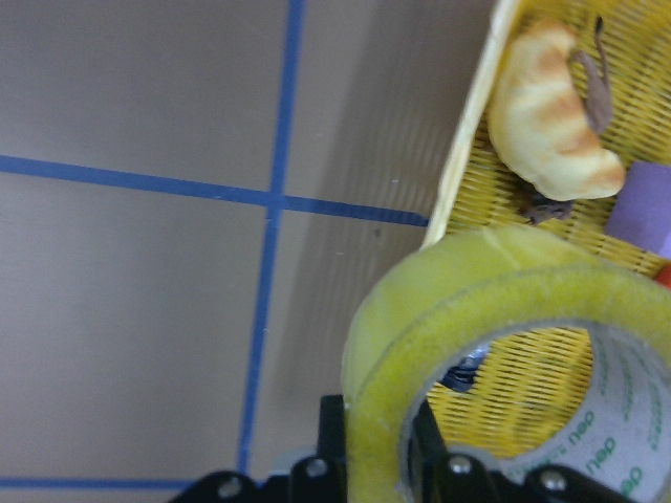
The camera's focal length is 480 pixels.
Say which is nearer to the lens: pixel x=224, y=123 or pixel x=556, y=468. Pixel x=556, y=468
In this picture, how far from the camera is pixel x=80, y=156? Approx. 29.5 centimeters
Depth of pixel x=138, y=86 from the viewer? Approx. 28.8 centimeters
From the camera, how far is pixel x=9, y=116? Approx. 28.1 centimeters
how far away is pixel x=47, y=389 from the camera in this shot Approx. 34.1 centimeters
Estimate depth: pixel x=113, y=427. Approx. 35.9 centimeters
